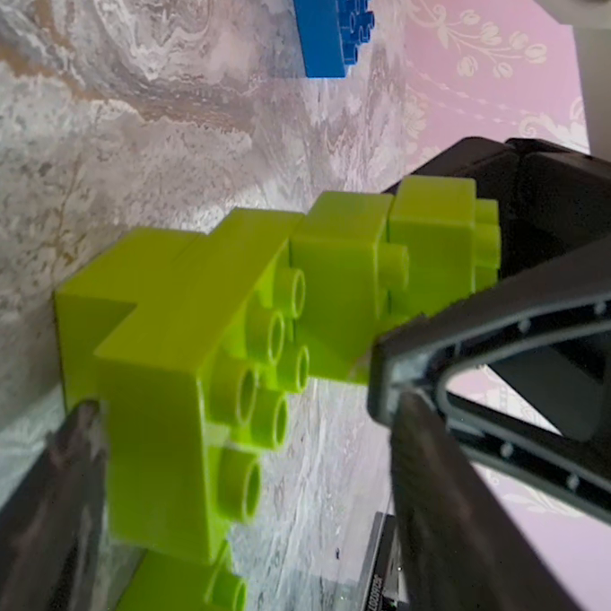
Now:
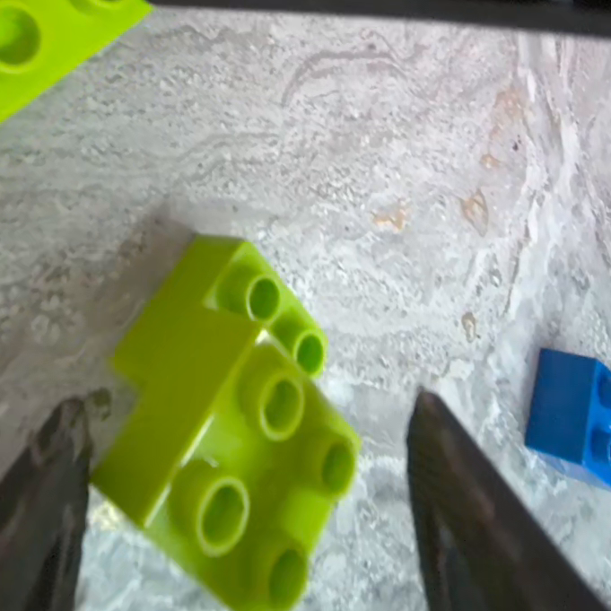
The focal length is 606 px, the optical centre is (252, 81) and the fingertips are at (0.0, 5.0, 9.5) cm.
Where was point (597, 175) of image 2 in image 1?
[327, 464]
